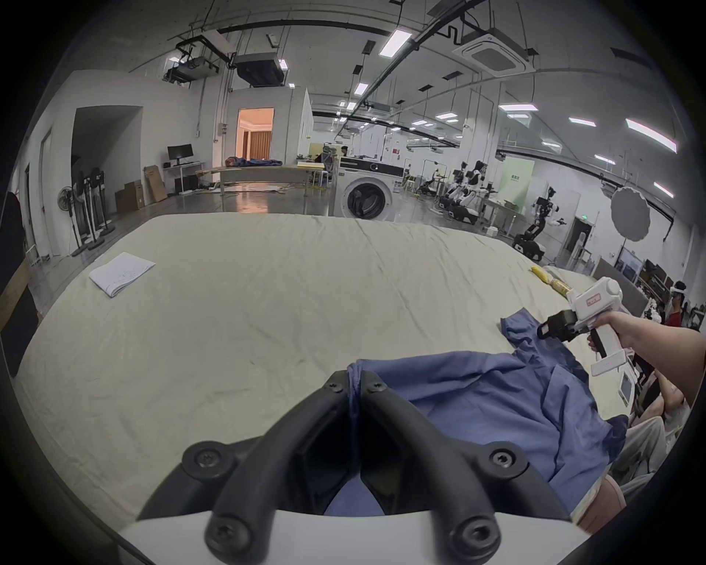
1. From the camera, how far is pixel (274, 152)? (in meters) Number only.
5.14
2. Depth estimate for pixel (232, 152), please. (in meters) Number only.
4.80
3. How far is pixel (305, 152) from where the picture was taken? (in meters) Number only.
5.77
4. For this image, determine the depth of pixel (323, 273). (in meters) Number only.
0.46
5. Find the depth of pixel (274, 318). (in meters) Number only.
0.32
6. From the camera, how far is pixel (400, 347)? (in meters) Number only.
0.31
